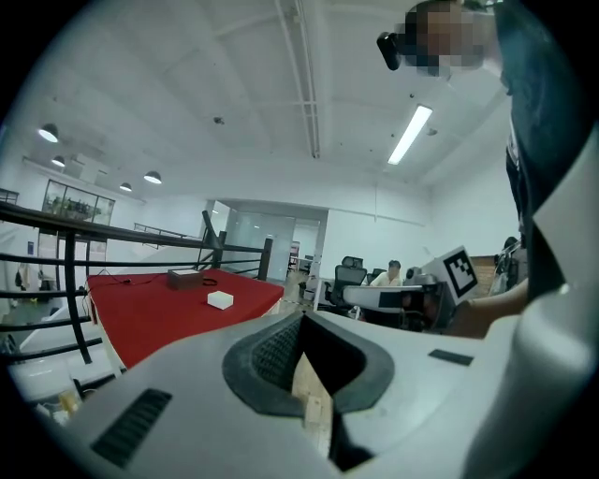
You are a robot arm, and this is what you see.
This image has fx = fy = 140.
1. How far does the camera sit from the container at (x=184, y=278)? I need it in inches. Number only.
28.1
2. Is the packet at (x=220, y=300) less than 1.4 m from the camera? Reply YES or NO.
YES
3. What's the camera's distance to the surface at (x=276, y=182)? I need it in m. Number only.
3.459
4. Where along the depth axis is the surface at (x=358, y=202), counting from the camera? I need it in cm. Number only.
315.7
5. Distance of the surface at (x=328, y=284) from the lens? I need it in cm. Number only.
257.1
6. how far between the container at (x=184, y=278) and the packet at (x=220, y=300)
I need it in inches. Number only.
12.7
